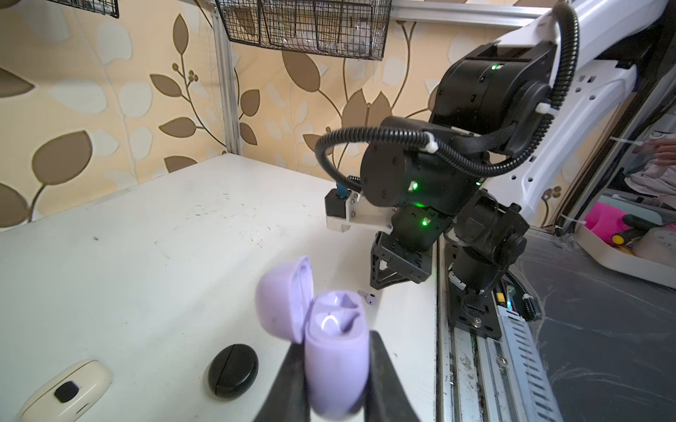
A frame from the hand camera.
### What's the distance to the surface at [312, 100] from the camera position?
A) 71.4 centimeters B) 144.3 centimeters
A) 71.4 centimeters

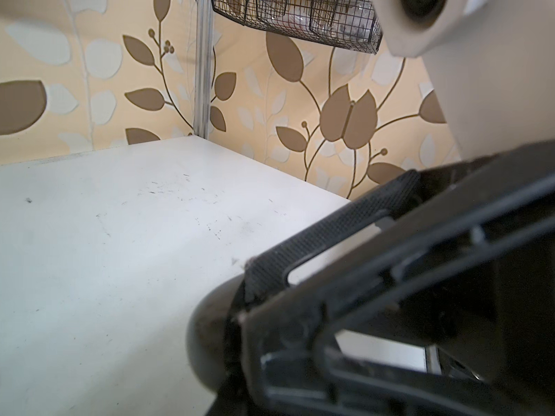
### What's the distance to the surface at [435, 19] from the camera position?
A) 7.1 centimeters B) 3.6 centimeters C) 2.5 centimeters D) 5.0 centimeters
A) 7.1 centimeters

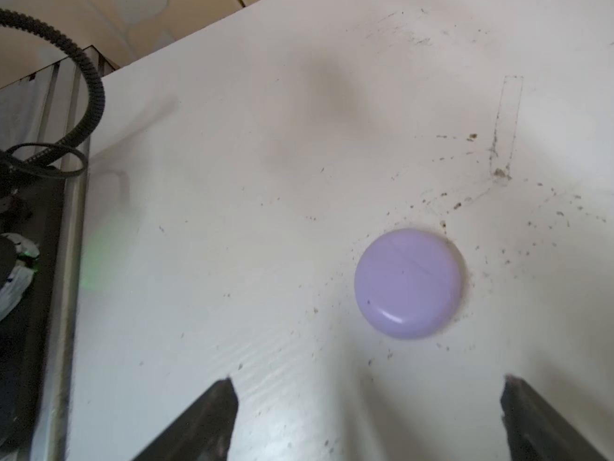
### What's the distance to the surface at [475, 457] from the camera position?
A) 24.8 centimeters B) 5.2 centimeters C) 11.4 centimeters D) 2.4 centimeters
C) 11.4 centimeters

